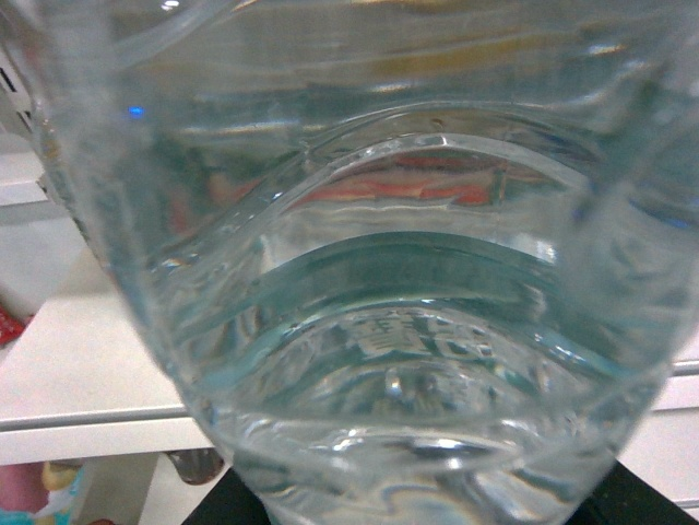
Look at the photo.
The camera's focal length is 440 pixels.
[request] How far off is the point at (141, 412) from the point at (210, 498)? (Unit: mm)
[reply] 280
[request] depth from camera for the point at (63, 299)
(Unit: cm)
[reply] 41.8
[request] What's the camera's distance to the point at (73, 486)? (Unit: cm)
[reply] 49.9
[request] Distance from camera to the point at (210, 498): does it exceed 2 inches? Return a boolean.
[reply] true
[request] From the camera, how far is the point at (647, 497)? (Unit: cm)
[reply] 6.4
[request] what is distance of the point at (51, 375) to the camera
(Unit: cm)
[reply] 34.6
